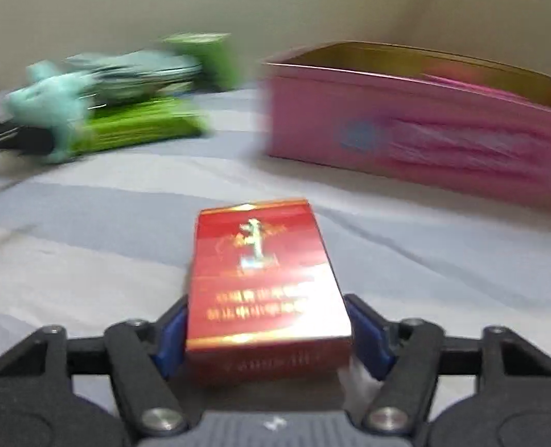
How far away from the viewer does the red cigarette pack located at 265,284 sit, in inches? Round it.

5 in.

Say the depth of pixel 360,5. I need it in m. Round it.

0.46 m.

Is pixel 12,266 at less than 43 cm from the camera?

Yes.

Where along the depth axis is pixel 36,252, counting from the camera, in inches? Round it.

8 in.

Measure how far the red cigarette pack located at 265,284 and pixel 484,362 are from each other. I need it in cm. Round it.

7 cm.

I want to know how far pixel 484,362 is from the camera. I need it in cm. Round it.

7 cm.

